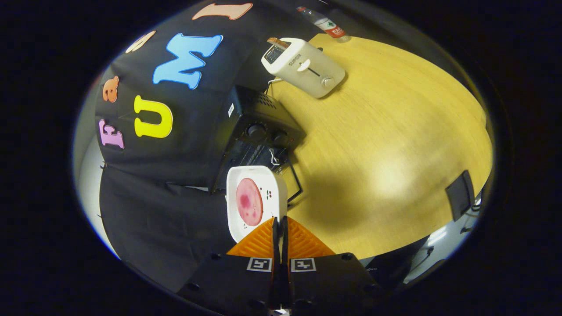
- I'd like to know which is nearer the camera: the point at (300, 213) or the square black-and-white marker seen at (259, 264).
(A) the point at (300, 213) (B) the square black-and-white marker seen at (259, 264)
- B
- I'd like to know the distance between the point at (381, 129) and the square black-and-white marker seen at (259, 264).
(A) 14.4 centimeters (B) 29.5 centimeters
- B
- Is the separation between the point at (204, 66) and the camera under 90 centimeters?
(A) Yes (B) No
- A
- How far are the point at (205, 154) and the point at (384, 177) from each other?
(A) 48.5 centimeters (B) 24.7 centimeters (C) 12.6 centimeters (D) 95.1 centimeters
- D
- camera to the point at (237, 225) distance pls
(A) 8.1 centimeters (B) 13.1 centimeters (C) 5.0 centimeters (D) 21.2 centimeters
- D
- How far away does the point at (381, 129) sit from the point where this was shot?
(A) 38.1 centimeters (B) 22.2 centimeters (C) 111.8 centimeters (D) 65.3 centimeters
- B
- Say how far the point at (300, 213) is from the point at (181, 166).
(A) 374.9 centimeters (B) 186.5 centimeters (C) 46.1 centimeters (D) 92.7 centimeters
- D
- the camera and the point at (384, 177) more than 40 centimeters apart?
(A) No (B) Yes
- A
